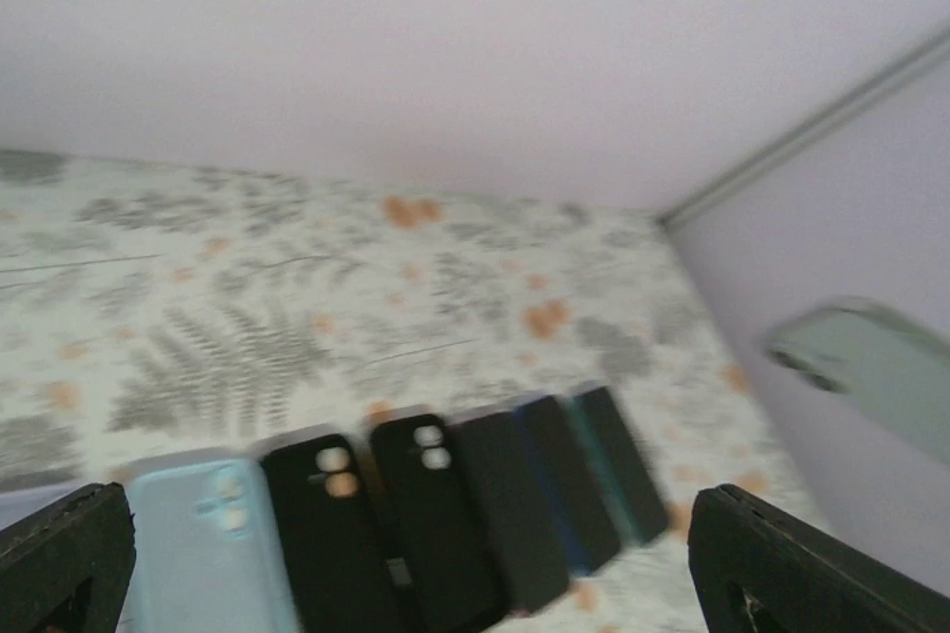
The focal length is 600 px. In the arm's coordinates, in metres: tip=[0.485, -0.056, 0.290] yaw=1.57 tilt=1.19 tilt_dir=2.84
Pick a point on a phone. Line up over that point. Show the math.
Phone: pixel (460, 597)
Where the gripper would land: below the image
Error right in the image ~ 0.224 m
Error up in the image ~ 0.053 m
Image right, in the arm's axes = (cos(yaw), sin(yaw)) = (cos(1.57), sin(1.57)) = (0.001, 1.000)
Image up, in the arm's axes = (-sin(yaw), cos(yaw)) = (-1.000, 0.001)
Move = error right * image right + error up * image up = 0.224 * (0.001, 1.000) + 0.053 * (-1.000, 0.001) = (-0.053, 0.224) m
New position = tip + move = (0.485, -0.056) + (-0.053, 0.224) = (0.432, 0.168) m
Distance to move = sqrt((-0.053)**2 + 0.224**2) = 0.230 m
Lined up already (within 0.02 m)? 0.230 >= 0.02, so no
